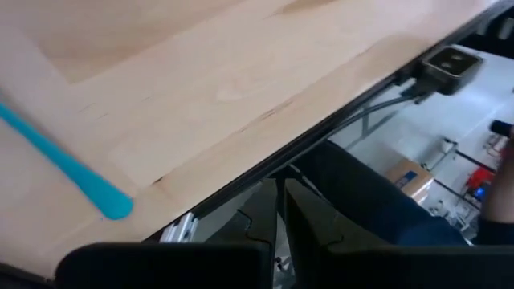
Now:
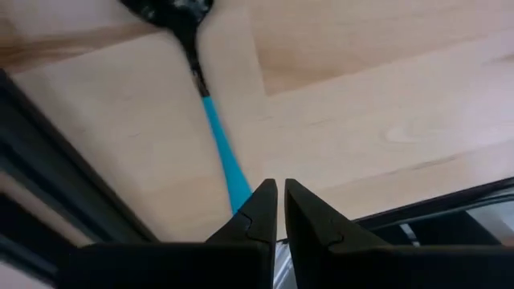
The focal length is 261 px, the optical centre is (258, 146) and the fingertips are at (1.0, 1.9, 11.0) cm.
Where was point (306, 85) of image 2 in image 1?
[110, 67]
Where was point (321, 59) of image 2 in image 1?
[112, 39]
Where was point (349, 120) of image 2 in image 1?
[173, 91]
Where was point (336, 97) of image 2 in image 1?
[147, 72]
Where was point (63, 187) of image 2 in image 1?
out of view
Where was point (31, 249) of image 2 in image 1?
out of view
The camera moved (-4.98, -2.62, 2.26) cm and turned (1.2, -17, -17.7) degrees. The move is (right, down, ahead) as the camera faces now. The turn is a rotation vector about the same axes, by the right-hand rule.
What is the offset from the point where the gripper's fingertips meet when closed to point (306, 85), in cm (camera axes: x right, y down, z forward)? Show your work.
Same point in image 1: (110, 67)
Lens distortion: small
Without the rotation = (110, 67) rotated by (-1.2, 17, 17.7) degrees = (225, 54)
Parallax in x = 225 − 306 = -81 px
Pixels from centre = 225 − 258 = -33 px
Depth = (focal length × move right − pixels from centre × move ahead) / parallax = (261 × (-4.98) − (-33) × 2.26) / (-81) = (-1299.78 − (-74.58)) / (-81) = -1225.2 / (-81) = 15.1 cm
Right of the camera = (x − centre x) × depth / focal length = (306 − 258) × 15.1 / 261 = 2.8 cm
Down from the camera = (y − centre y) × depth / focal length = (85 − 146) × 15.1 / 261 = -3.5 cm
Offset = (right, down, depth) − fingertips = (2.8, -3.5, 15.1) − (1.0, 1.9, 11.0) = (1.8, -5.4, 4.1) cm
Between the fingers? no
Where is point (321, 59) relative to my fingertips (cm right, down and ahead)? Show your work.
Same point in image 1: (112, 39)
Lens distortion: small
Without the rotation = (112, 39) rotated by (-1.2, 17, 17.7) degrees = (234, 30)
Parallax in x = 234 − 321 = -87 px
Pixels from centre = 234 − 258 = -24 px
Depth = (focal length × move right − pixels from centre × move ahead) / parallax = (261 × (-4.98) − (-24) × 2.26) / (-87) = (-1299.78 − (-54.24)) / (-87) = -1245.54 / (-87) = 14.3 cm
Right of the camera = (x − centre x) × depth / focal length = (321 − 258) × 14.3 / 261 = 3.5 cm
Down from the camera = (y − centre y) × depth / focal length = (59 − 146) × 14.3 / 261 = -4.8 cm
Offset = (right, down, depth) − fingertips = (3.5, -4.8, 14.3) − (1.0, 1.9, 11.0) = (2.5, -6.7, 3.3) cm
Between the fingers? no
